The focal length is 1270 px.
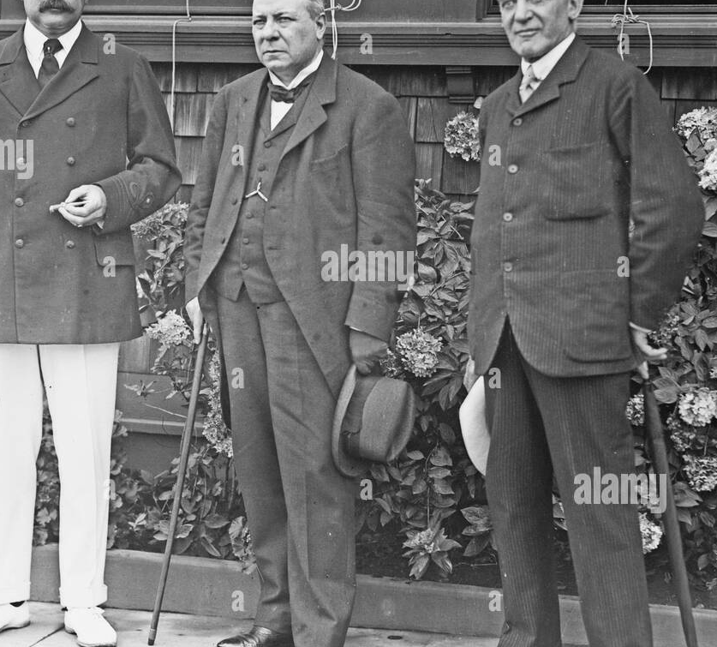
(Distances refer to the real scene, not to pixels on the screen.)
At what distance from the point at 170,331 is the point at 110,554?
87 centimetres

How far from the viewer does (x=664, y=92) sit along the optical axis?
496 cm

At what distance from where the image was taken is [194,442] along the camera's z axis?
494 cm

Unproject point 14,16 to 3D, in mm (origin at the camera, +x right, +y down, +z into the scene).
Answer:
(-1555, -1385, 5716)

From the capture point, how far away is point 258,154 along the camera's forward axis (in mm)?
3986

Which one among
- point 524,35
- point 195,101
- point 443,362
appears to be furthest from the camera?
point 195,101

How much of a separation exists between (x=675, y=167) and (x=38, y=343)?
6.96 feet

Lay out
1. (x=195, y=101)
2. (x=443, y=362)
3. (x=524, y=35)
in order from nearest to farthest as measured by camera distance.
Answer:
(x=524, y=35) → (x=443, y=362) → (x=195, y=101)

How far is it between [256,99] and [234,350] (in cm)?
80

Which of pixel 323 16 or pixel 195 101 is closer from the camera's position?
pixel 323 16

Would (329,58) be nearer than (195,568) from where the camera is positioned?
Yes

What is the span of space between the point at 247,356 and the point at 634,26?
2142mm

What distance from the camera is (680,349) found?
4.46 metres

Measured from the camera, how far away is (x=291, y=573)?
13.1 feet

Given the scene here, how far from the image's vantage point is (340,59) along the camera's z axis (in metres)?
5.29

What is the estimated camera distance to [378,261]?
12.6 ft

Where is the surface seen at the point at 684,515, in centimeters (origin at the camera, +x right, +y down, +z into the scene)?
(114, 67, 444)

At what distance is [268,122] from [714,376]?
5.81 ft

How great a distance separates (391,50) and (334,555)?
88.4 inches

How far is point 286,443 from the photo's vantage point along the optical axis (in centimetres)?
395

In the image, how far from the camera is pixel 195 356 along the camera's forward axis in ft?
15.6

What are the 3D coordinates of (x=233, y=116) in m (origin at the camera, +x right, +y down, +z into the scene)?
(-0.41, -0.67, 4.10)

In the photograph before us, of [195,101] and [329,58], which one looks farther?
[195,101]
